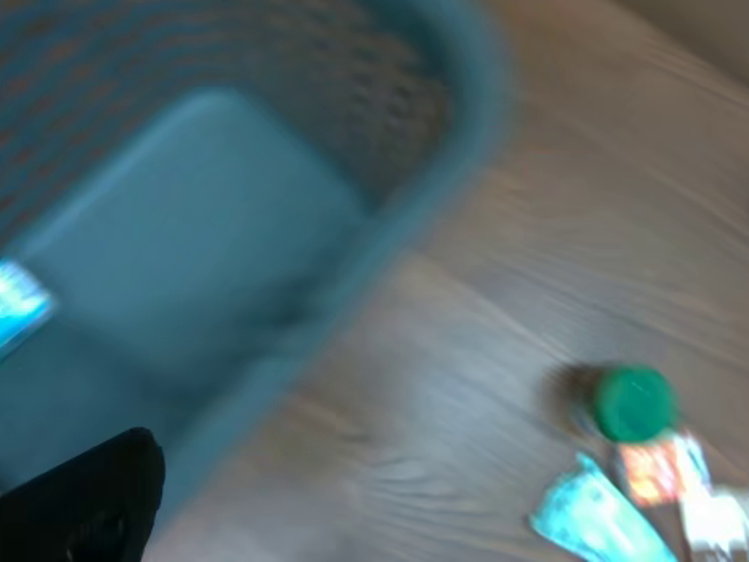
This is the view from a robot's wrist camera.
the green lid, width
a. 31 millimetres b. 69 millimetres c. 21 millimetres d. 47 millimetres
b. 69 millimetres
